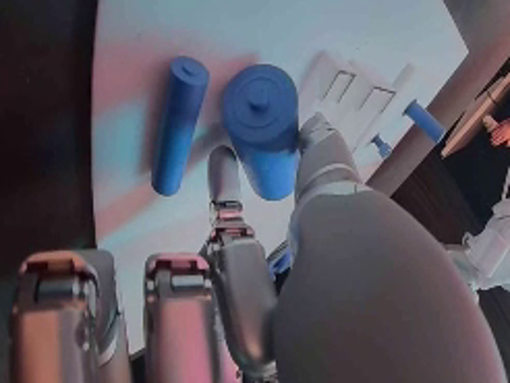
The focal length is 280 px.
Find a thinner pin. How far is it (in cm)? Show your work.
Location: (175, 123)
Opposite edges: (162, 195), (192, 58)
Span in the image = √((192 − 162)² + (195 − 58)²) = 140 px
Real span ≈ 4.9 cm
Depth = focal length × real span / span in the image = 280 × 4.9 / 140 = 9.8 cm
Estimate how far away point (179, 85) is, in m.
0.082
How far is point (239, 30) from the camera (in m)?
0.095
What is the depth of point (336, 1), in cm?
11.2
